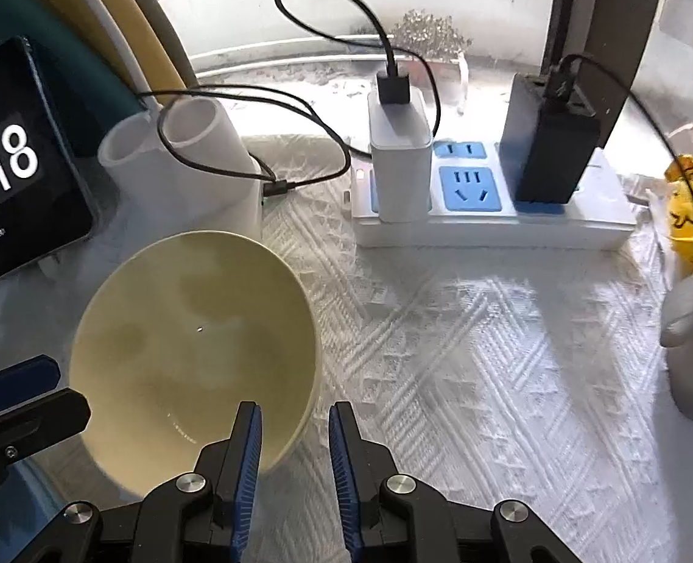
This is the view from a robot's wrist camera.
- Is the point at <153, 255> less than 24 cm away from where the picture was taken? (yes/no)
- yes
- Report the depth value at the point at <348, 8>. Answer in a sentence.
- Its depth is about 127.3 cm.
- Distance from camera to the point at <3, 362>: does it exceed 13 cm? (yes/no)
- yes
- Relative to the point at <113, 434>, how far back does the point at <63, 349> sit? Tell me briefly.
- About 7.3 cm.
